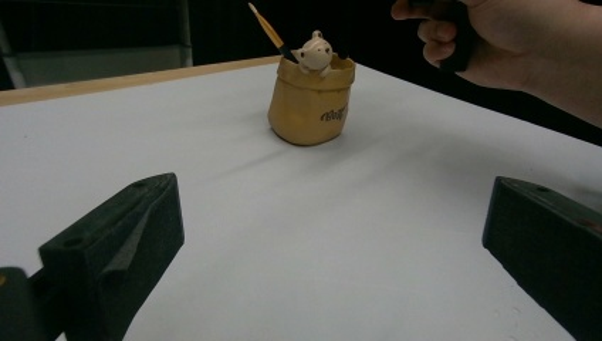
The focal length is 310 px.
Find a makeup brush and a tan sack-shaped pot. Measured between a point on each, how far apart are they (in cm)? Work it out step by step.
Makeup brush: at (266, 26), depth ≈ 26.9 cm
Tan sack-shaped pot: at (308, 111), depth ≈ 29.4 cm
Gap in the image plane ≈ 8.0 cm
Depth gap = 29.4 - 26.9 = 2.5 cm
Distance = √(gap in the image plane² + depth gap²) = √(8.0² + 2.5²) = 8.4 cm
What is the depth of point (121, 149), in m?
0.27
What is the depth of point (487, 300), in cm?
19.1
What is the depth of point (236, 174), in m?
0.26
